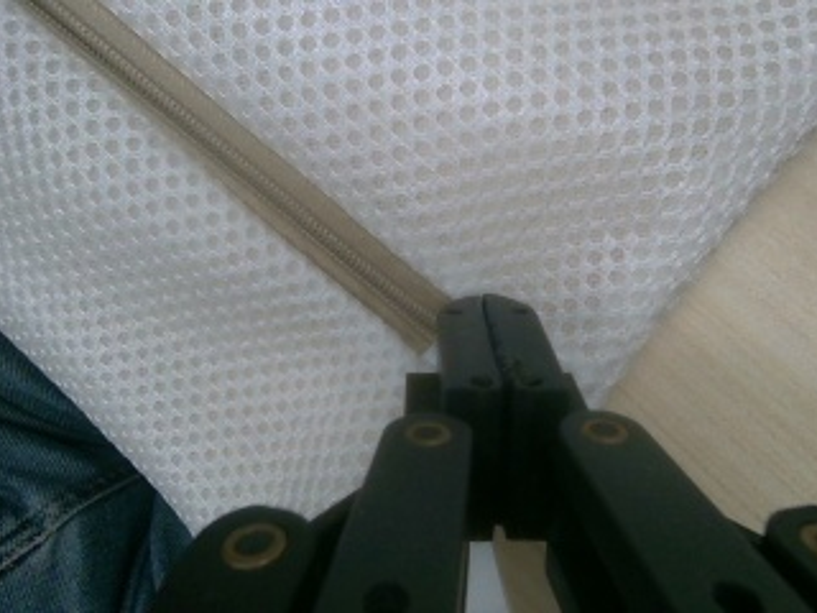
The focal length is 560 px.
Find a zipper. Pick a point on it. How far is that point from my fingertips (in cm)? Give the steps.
Where the fingertips would meet: pixel (474, 338), depth ≈ 11.2 cm
Zipper: pixel (261, 180), depth ≈ 11.6 cm
Ahead = object depth - fingertip depth = 11.6 - 11.2 = 0.4 cm
Right of the fingertips ≈ -4.4 cm
Down from the fingertips ≈ -3.3 cm
Total distance = √(ahead² + right² + down²) = √(0.4² + (-4.4)² + (-3.3)²) = 5.5 cm
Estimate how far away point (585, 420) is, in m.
0.067
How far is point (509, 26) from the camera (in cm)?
11.2
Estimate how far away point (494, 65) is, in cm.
11.1
